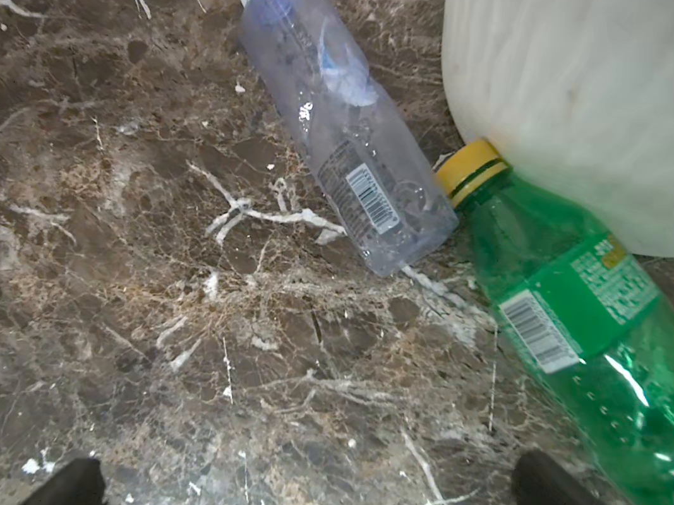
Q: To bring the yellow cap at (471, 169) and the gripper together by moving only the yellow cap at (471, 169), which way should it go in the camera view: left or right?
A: left
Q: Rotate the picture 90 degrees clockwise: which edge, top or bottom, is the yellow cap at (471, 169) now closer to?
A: bottom
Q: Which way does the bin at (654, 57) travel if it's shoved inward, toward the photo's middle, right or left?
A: left
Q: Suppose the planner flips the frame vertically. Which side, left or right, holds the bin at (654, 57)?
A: right
